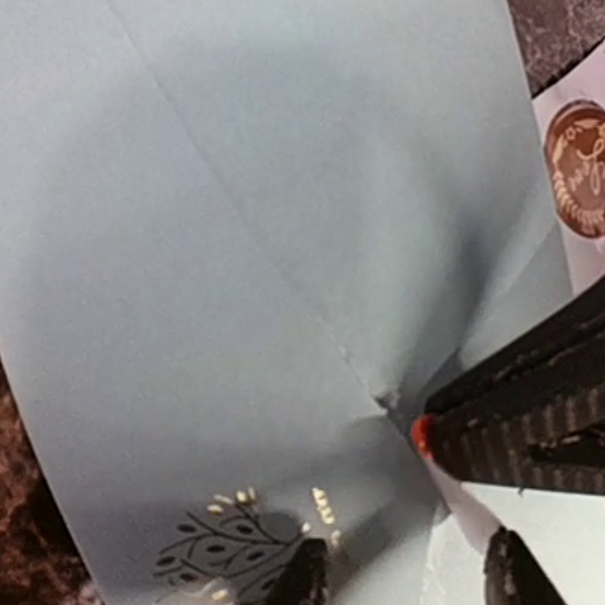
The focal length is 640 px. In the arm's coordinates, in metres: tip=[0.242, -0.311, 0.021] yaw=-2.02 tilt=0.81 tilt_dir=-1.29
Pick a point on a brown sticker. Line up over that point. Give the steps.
Brown sticker: pixel (585, 139)
Where the gripper would land: (370, 540)
Gap right in the image ≈ 0.064 m
Gap up in the image ≈ 0.079 m
Image right, in the arm's axes = (cos(yaw), sin(yaw)) = (cos(-2.02), sin(-2.02)) = (-0.434, -0.901)
Image up, in the arm's axes = (-sin(yaw), cos(yaw)) = (0.901, -0.434)
Move = gap right × image right + gap up × image up = 0.064 × (-0.434, -0.901) + 0.079 × (0.901, -0.434) = (0.043, -0.092) m
New position = tip + move = (0.242, -0.311) + (0.043, -0.092) = (0.285, -0.403) m
Length of the move = √(0.043² + (-0.092)²) = 0.102 m
Lined up already (within 0.02 m)? 0.102 ≥ 0.02, so no
